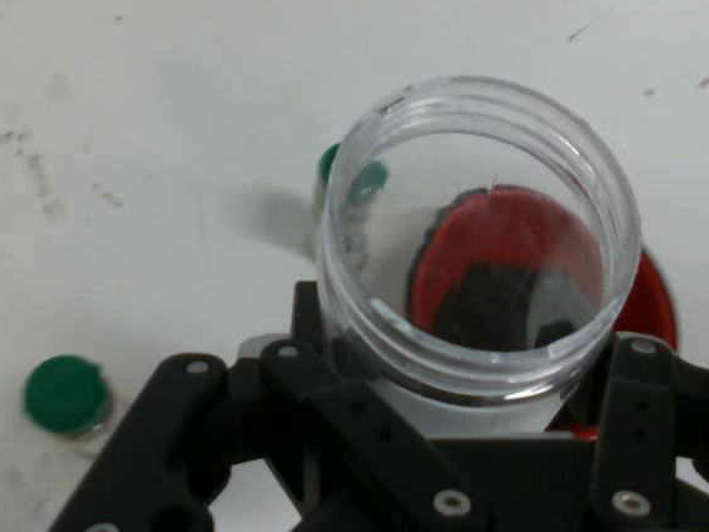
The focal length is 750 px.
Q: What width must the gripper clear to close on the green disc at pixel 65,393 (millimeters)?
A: Around 42 mm, I'd say.
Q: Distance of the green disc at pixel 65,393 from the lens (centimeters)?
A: Approximately 35.1 cm.
